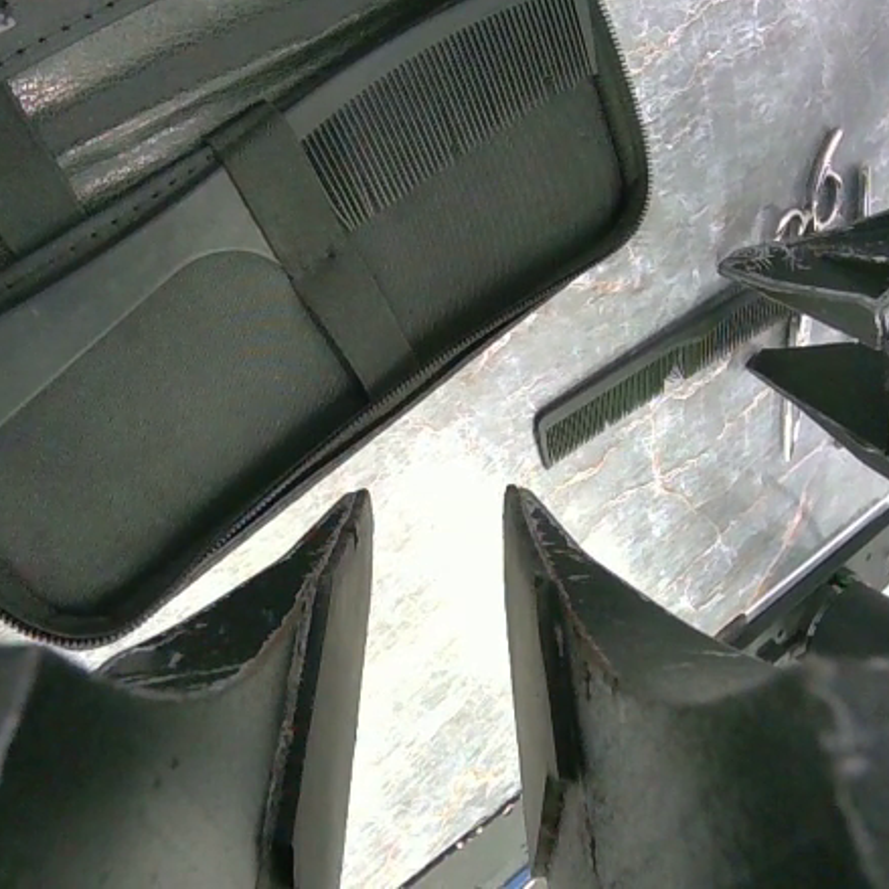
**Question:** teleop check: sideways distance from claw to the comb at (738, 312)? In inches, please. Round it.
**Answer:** It comes to 5 in to the right.

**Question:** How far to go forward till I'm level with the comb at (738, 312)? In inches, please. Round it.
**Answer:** 7 in more.

